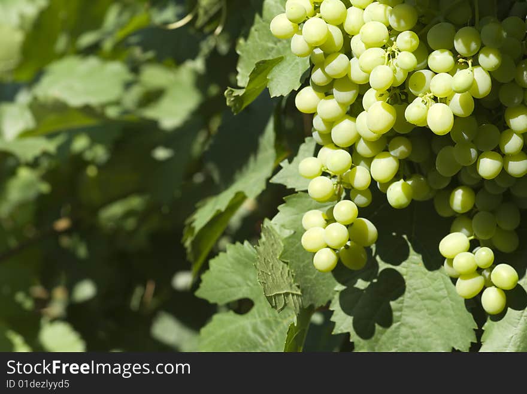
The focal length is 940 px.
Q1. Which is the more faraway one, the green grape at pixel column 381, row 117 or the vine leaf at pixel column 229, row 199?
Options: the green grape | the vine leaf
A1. the vine leaf

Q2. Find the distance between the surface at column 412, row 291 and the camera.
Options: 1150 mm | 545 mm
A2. 545 mm

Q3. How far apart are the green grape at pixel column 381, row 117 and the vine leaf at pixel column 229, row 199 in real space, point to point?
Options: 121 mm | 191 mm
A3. 191 mm

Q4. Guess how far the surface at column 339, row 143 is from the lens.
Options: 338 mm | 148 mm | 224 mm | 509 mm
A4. 509 mm

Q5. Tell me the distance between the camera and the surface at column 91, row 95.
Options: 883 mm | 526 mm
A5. 883 mm

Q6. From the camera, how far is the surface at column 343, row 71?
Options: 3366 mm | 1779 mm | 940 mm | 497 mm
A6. 497 mm

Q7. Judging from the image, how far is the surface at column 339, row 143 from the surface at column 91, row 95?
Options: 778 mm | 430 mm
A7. 430 mm

